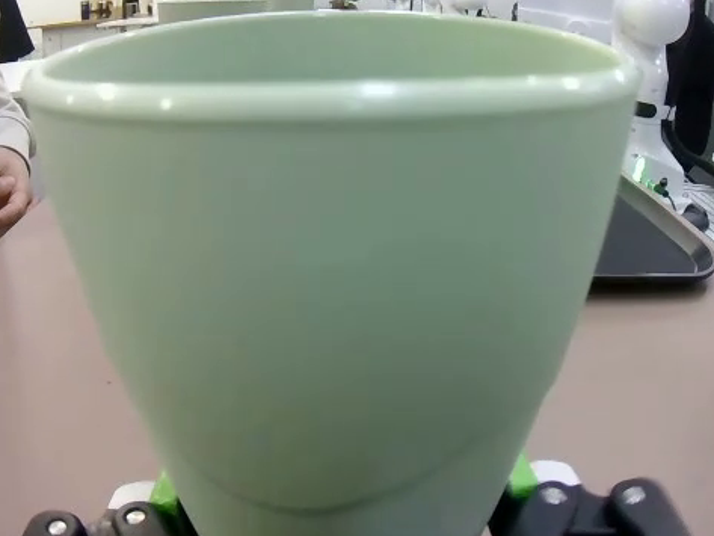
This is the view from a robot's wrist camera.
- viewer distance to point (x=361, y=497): 7 centimeters.
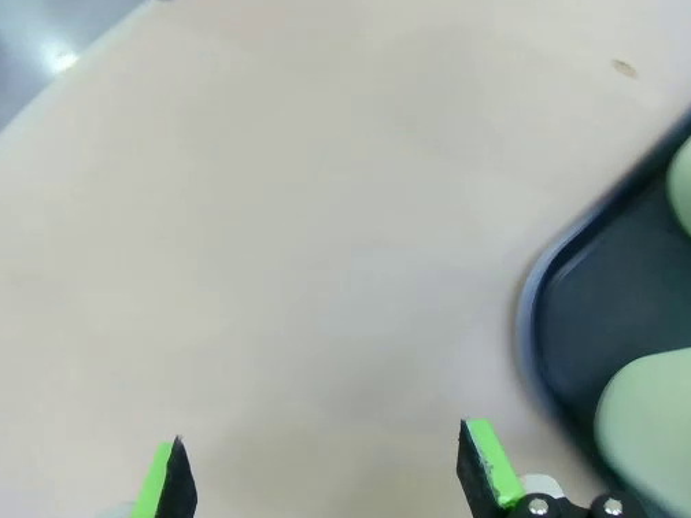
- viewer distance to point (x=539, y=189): 25 centimeters.
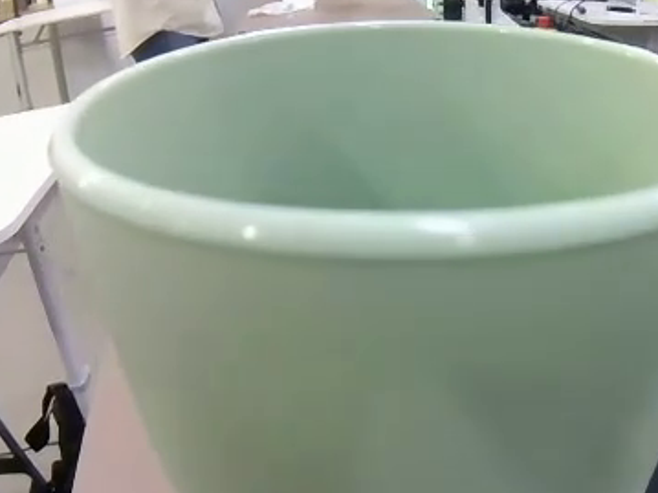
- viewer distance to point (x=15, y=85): 331 centimeters.
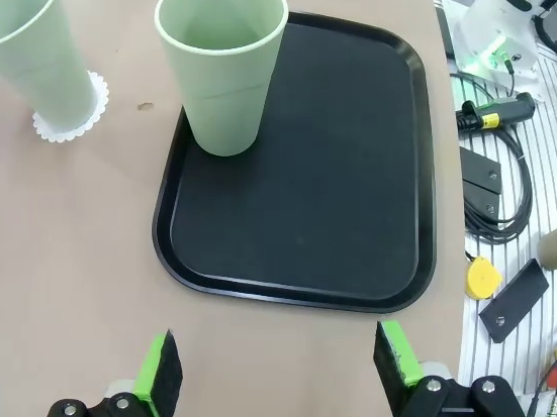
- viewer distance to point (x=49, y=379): 27 centimeters.
